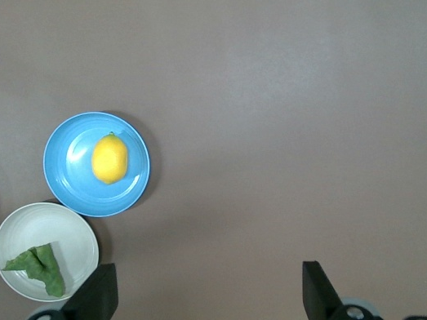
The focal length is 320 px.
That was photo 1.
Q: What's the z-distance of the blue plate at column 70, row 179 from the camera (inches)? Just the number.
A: 24.5
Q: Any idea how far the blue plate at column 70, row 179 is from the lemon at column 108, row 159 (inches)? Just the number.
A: 4.6
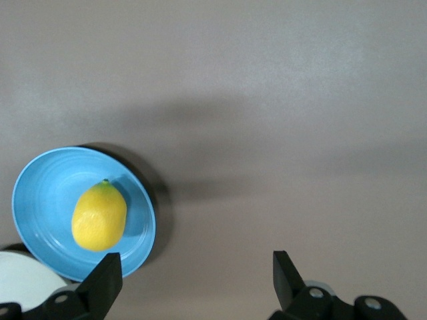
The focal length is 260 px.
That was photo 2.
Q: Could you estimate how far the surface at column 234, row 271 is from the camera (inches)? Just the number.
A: 14.5
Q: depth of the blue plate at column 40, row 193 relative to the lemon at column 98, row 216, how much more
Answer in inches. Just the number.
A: 2.1
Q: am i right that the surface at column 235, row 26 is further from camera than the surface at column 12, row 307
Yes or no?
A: yes
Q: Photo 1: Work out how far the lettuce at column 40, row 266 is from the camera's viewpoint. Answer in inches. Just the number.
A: 24.5
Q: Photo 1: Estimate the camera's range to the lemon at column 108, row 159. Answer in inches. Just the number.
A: 22.0
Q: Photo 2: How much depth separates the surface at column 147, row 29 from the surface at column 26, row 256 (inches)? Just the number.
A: 2.7
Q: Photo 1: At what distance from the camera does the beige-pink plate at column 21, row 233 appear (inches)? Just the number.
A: 25.3
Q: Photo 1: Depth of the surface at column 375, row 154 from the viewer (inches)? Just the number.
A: 23.4
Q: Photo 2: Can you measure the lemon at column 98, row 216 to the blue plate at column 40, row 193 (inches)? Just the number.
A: 4.7
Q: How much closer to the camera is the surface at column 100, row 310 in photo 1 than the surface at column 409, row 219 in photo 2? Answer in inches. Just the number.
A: 7.6
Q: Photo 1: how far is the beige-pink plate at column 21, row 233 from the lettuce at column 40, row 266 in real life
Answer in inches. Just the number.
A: 3.1
